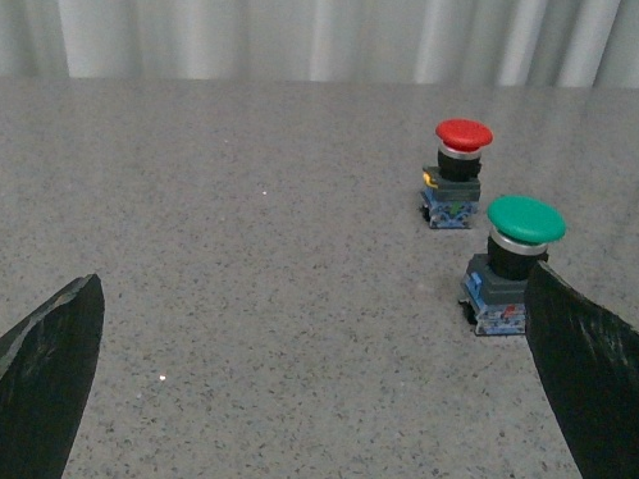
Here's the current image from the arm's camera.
(1) Where the red-capped button at <461, 133> currently is, that's where the green-capped button at <530, 222> should go; what's the move in the camera's left/right, up/down and forward/back directions? Measure in centimeters. Roughly is fine.
Solution: 0 left / 5 up / 9 forward
(2) Is the red-capped button at <461, 133> more than 8.8 cm in width?
Solution: no
